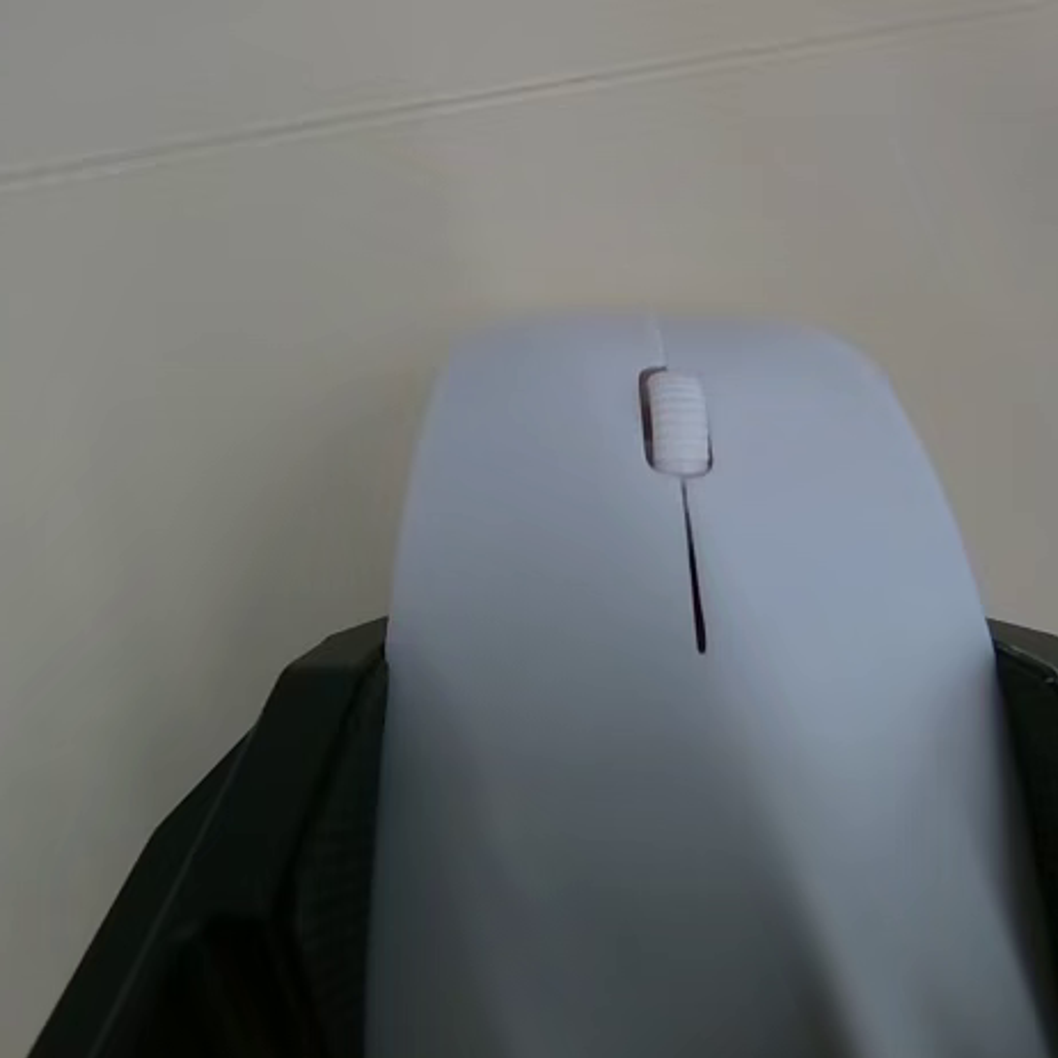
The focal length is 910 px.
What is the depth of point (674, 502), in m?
0.09
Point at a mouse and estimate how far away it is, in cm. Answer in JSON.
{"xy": [704, 857], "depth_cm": 7.2}
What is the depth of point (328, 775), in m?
0.07
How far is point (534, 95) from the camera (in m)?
0.16
